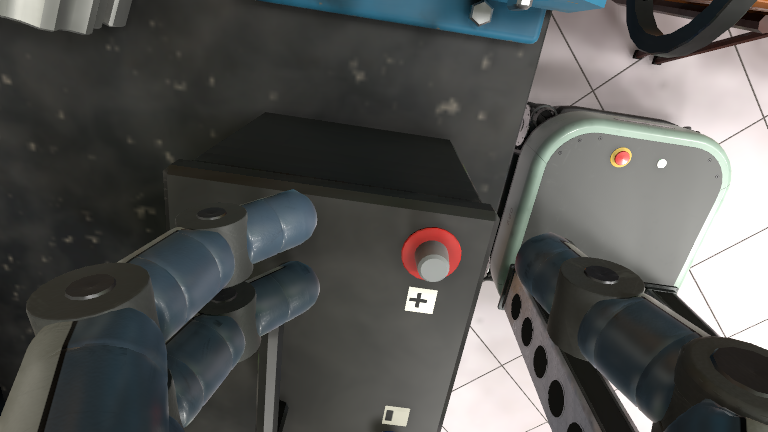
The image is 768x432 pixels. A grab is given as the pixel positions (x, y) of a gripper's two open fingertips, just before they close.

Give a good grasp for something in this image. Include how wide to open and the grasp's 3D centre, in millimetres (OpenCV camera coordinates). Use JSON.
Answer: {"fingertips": [[395, 259], [468, 248]], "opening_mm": 38, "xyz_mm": [25, 20, 226]}

